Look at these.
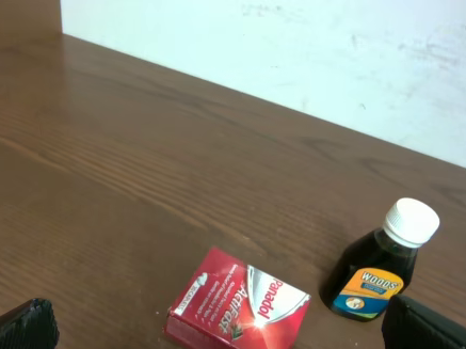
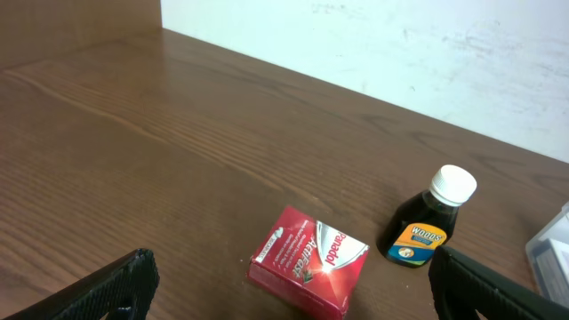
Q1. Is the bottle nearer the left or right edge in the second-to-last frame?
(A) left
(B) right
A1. (B)

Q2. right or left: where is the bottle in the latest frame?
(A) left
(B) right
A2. (B)

